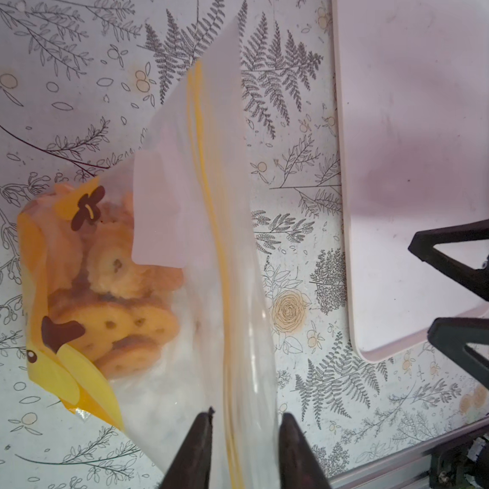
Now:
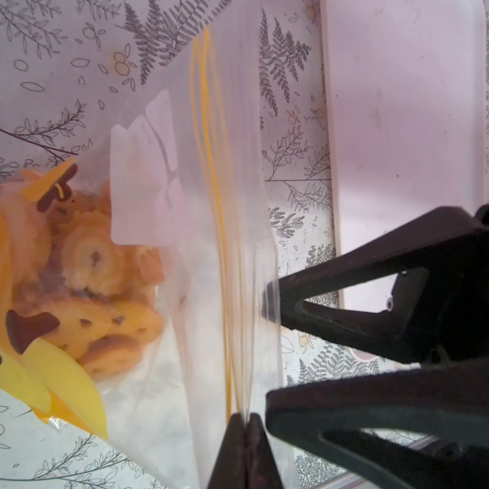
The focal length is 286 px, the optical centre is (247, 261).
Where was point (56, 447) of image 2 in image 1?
[81, 435]
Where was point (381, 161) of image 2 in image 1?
[391, 166]
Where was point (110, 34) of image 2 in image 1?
[132, 54]
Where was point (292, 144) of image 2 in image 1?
[303, 151]
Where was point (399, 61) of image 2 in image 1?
[412, 66]
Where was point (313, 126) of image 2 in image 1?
[324, 134]
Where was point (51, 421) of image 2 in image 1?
[77, 411]
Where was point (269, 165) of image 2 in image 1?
[280, 173]
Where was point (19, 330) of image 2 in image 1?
[52, 335]
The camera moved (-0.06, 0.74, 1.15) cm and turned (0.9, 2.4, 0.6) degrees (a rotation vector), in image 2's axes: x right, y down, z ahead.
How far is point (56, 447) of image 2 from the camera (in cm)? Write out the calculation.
In image 1: (81, 435)
Lens distortion: small, but non-square pixels can throw off triangulation
Depth ≈ 19.0 cm
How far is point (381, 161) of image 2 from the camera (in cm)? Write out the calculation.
In image 1: (391, 166)
Lens distortion: small, but non-square pixels can throw off triangulation
Depth ≈ 30.5 cm
